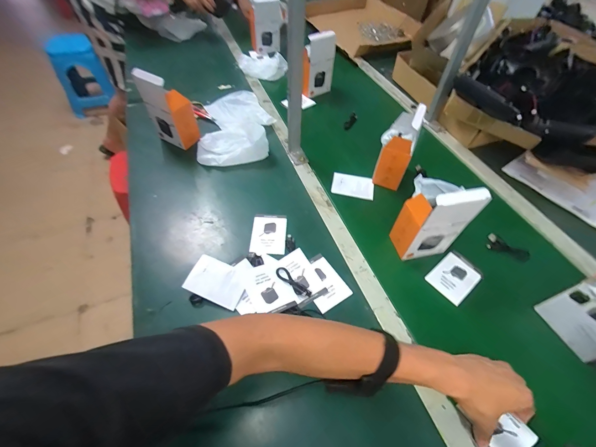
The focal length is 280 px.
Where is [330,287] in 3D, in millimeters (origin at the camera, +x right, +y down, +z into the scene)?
(60, 119, 512)

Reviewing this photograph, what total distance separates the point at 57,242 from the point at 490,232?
5.764 ft

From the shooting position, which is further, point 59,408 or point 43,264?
point 43,264

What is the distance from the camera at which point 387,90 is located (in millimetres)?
957

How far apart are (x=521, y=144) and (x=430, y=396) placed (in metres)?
0.59

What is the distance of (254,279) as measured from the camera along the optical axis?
1.634ft

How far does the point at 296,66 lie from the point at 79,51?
1614mm

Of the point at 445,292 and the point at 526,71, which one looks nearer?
the point at 445,292

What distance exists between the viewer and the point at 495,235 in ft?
1.91

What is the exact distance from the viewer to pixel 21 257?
1361 millimetres

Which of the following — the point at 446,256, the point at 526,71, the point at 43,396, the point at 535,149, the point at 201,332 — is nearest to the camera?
the point at 43,396

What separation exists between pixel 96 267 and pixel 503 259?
1717 mm

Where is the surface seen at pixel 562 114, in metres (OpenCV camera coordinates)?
(0.658, -0.271, 0.687)

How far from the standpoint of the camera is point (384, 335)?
356 millimetres

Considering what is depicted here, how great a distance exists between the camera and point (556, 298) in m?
0.46

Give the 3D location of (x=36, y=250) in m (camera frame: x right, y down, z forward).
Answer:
(-1.277, 0.133, 1.348)

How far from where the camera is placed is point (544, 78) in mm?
660

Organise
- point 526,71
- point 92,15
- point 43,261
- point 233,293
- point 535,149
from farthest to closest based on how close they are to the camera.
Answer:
1. point 43,261
2. point 92,15
3. point 526,71
4. point 535,149
5. point 233,293

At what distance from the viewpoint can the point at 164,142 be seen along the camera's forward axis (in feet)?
2.34

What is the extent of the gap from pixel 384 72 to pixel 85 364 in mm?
1101

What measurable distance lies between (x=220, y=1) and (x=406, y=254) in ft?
3.62

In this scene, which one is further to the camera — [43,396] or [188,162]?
[188,162]

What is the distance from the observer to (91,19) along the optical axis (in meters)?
1.06
